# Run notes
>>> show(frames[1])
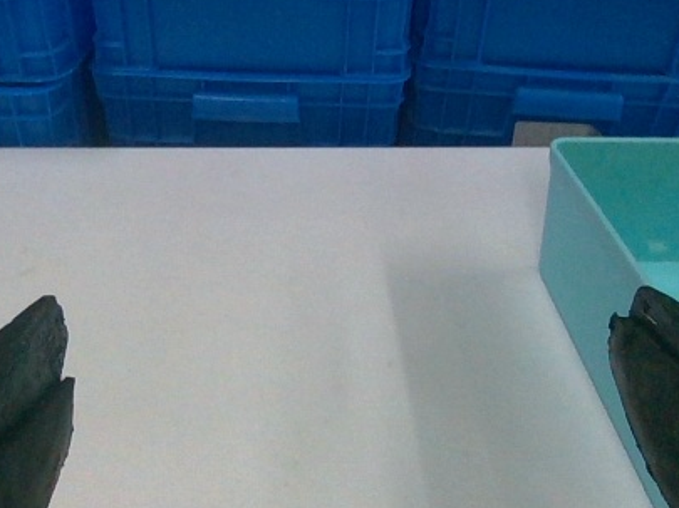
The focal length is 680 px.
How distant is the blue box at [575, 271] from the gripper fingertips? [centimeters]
Around 35.9 centimeters
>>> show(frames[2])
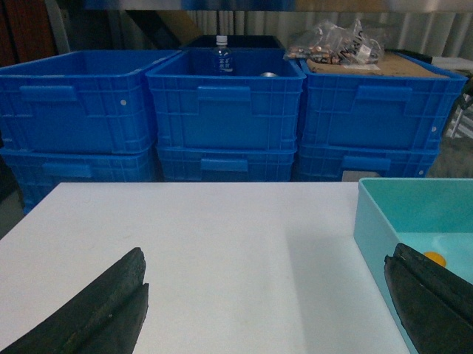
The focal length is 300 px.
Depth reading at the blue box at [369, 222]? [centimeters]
Around 41.5 centimeters
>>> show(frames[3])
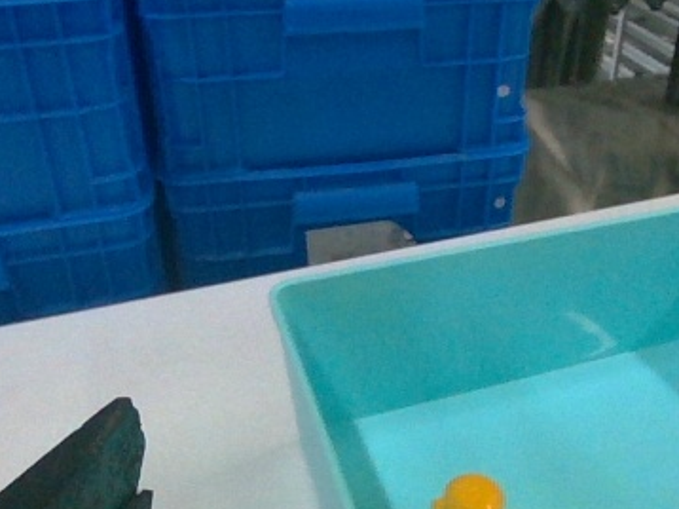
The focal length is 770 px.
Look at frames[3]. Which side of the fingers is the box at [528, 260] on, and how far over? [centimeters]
6.7 centimeters right
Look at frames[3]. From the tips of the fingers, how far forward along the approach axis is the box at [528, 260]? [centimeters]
Around 29.3 centimeters
